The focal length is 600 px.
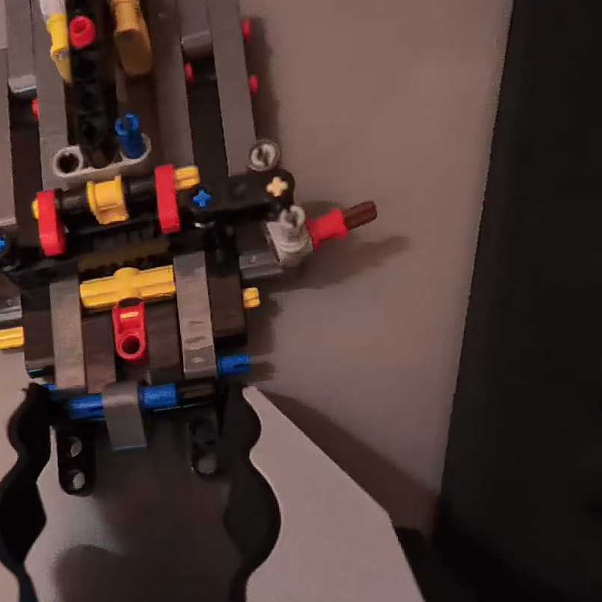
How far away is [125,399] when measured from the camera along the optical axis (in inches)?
4.84

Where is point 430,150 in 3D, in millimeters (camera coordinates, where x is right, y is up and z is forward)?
(29, 34, 183)

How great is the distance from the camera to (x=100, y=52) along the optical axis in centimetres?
15.2

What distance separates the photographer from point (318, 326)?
0.534 ft

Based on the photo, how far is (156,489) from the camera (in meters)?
0.14

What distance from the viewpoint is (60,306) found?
0.14 meters

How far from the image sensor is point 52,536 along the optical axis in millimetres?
134

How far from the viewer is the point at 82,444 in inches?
5.32

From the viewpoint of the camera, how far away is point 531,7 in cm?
18.8

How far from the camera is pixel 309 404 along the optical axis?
155 millimetres

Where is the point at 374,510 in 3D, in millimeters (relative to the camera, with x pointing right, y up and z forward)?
(12, -34, 99)
